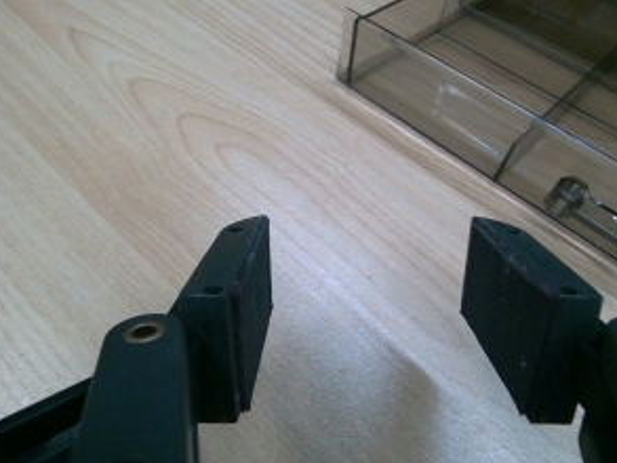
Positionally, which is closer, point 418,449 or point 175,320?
point 175,320

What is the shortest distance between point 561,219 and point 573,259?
1.4 centimetres

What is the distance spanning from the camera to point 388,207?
0.150 meters

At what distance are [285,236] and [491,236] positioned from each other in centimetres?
6.6

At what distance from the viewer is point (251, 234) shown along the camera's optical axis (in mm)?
91

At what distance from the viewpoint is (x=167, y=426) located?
0.167 ft

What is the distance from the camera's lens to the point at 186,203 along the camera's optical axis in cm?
14.5

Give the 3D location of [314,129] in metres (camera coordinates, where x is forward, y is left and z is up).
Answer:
(0.172, -0.003, 0.038)

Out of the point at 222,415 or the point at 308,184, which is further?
the point at 308,184

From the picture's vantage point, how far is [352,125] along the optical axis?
0.175m

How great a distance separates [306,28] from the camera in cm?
21.7

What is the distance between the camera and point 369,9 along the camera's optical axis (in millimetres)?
235

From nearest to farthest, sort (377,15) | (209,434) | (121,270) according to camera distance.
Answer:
(209,434) < (121,270) < (377,15)

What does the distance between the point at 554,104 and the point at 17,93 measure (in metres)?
0.216

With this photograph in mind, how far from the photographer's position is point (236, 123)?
17.1 centimetres

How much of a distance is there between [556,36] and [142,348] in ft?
0.825

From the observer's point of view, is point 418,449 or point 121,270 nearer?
point 418,449

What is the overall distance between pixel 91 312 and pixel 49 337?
0.011 meters

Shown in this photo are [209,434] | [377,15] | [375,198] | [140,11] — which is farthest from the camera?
[140,11]

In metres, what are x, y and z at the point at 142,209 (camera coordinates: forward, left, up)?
(0.142, 0.050, 0.007)

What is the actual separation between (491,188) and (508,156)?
1.3cm

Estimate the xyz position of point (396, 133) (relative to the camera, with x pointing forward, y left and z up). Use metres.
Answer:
(0.175, -0.034, 0.038)

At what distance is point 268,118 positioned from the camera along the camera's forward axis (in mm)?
173
